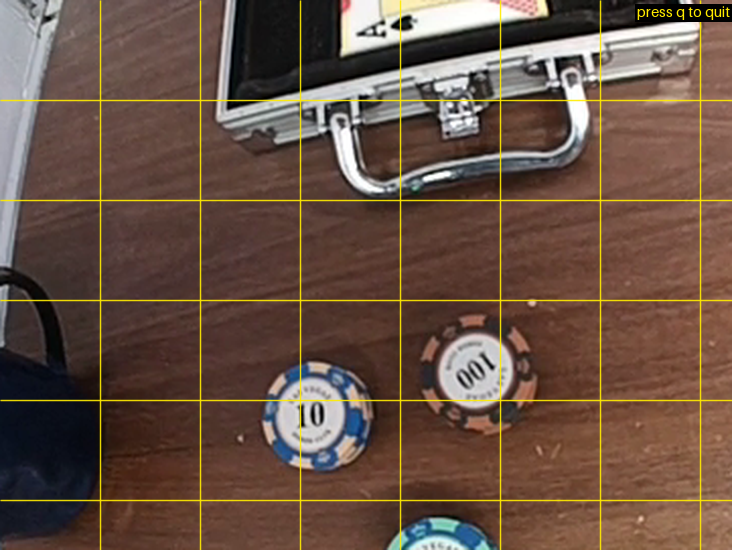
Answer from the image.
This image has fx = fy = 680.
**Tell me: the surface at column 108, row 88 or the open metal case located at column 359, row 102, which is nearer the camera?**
It's the open metal case located at column 359, row 102.

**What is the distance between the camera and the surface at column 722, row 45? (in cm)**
Roughly 26.3 cm from the viewpoint.

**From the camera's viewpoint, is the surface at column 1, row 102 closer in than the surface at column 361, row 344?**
No

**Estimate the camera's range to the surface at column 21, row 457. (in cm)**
That's 24.1 cm.

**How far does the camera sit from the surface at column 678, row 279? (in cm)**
Around 23.9 cm.

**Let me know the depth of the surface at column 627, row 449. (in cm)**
22.6 cm.

